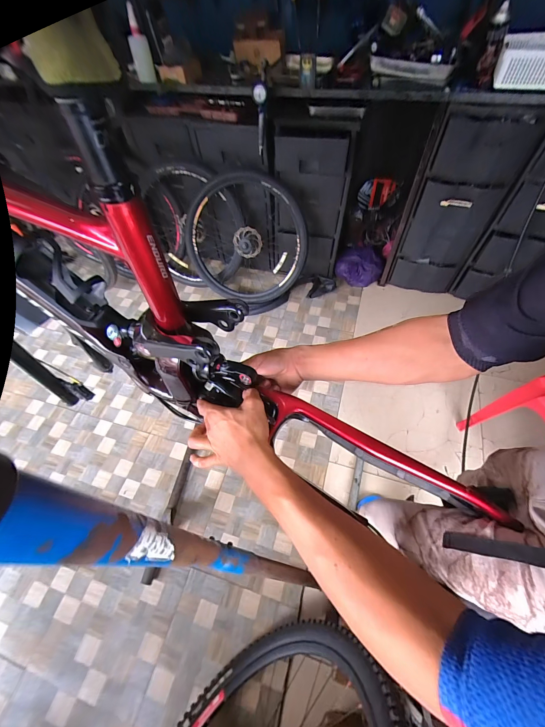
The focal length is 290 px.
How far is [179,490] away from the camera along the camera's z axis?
1.152 m

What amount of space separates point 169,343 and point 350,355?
0.858 ft

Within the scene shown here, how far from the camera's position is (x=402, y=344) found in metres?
0.396

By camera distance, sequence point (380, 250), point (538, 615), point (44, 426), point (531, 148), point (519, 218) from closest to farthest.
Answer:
point (538, 615) → point (531, 148) → point (519, 218) → point (44, 426) → point (380, 250)

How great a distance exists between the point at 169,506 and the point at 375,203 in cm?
191.4

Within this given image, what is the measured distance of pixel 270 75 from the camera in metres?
1.143

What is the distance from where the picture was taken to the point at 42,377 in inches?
32.01

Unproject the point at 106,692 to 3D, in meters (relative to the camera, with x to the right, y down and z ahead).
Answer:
(-0.509, 1.007, 0.876)

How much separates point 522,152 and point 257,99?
992 millimetres

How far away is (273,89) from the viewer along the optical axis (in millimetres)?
1123

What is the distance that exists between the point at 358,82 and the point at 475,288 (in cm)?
104.8

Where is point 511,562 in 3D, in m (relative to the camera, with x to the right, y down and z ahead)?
(0.313, 0.261, 0.374)

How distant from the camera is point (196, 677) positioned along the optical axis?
868 mm

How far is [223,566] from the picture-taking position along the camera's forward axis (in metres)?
0.558

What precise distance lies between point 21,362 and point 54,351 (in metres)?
1.050

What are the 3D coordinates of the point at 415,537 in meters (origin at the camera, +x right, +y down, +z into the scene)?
(0.233, 0.285, 0.468)

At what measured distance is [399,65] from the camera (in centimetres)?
93.2

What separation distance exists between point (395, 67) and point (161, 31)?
3.172 feet

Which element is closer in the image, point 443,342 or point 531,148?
point 443,342

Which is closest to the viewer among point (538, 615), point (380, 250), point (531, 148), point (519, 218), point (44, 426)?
point (538, 615)

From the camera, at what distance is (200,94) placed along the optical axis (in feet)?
3.869

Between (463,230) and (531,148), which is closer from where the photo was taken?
(531,148)

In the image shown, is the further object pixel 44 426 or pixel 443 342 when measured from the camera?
pixel 44 426
